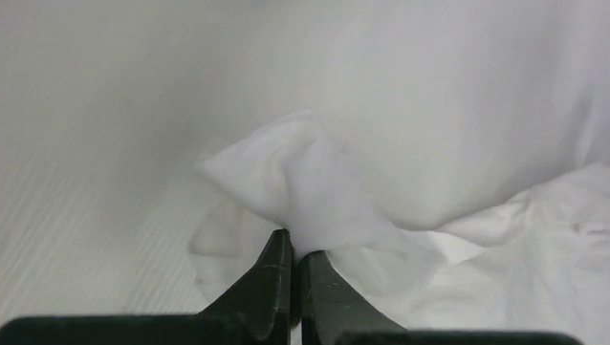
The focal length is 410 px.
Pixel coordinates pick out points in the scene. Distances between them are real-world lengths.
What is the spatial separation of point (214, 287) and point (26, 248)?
113mm

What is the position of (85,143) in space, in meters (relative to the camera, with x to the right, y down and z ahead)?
(-0.137, -0.018, 0.254)

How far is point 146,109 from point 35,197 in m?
0.085

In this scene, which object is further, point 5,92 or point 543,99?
point 543,99

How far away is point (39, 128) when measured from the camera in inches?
9.70

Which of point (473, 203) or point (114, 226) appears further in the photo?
point (473, 203)

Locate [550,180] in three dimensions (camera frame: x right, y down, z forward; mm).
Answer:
(232, 8, 394)

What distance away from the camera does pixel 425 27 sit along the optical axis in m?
0.363

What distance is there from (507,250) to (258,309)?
0.340 meters

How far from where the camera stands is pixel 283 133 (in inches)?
5.73

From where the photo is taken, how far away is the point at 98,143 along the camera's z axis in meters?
0.257

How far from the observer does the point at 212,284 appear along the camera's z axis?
0.875 feet

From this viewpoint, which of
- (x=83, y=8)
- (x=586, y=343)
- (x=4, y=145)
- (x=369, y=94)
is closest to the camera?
(x=4, y=145)

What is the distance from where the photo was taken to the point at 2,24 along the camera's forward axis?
0.246 metres

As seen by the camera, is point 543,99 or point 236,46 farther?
point 543,99

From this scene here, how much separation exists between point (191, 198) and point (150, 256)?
0.046 metres

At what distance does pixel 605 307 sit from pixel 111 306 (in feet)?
1.465

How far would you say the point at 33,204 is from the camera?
0.788 feet

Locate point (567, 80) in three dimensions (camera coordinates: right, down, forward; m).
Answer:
(0.262, -0.091, 0.419)

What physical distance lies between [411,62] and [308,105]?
104 mm

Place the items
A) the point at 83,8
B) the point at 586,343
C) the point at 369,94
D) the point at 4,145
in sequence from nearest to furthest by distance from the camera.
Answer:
the point at 4,145 < the point at 83,8 < the point at 369,94 < the point at 586,343

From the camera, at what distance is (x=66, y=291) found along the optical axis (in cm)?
24.0

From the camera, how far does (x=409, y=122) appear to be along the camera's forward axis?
0.344 meters
